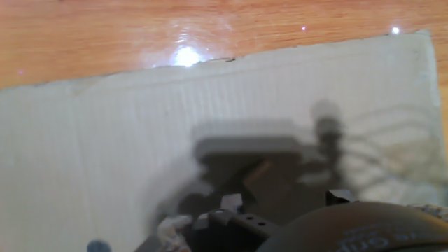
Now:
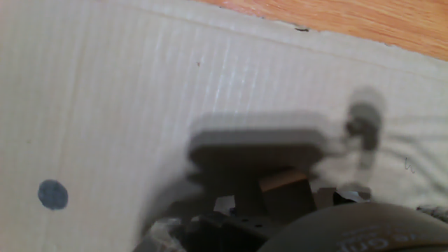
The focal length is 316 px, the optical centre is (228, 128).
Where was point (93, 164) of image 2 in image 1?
[120, 214]
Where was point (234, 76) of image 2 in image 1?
[196, 111]
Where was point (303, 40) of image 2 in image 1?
[234, 67]
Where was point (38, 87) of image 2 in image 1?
[58, 175]
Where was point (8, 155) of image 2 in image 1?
[54, 232]
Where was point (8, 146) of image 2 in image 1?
[53, 226]
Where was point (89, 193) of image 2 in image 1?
[125, 236]
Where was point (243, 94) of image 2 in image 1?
[208, 120]
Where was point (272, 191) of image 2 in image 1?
[253, 182]
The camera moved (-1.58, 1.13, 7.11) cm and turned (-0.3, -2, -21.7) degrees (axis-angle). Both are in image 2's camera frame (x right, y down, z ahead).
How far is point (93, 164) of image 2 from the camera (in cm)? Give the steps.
In image 1: (120, 214)
Lens distortion: small
Corrected for the turn = (120, 214) rotated by (0.3, 2, 21.7) degrees = (109, 168)
Disparity in x = 109 − 93 = 16 px
Pixels from centre = 109 − 228 = -119 px
Depth = (focal length × move right − pixels from centre × move ahead) / disparity = (316 × (-1.58) − (-119) × 7.11) / 16 = (-499.28 − (-846.09)) / 16 = 346.81 / 16 = 21.7 cm
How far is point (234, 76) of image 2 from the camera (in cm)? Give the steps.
In image 1: (196, 111)
Lens distortion: small
Corrected for the turn = (196, 111) rotated by (0.3, 2, 21.7) degrees = (216, 101)
Disparity in y = 101 − 76 = 25 px
Pixels from centre = 101 − 128 = -27 px
Depth = (focal length × move down − pixels from centre × move ahead) / disparity = (316 × 1.13 − (-27) × 7.11) / 25 = (357.08 − (-191.97)) / 25 = 549.05 / 25 = 22.0 cm
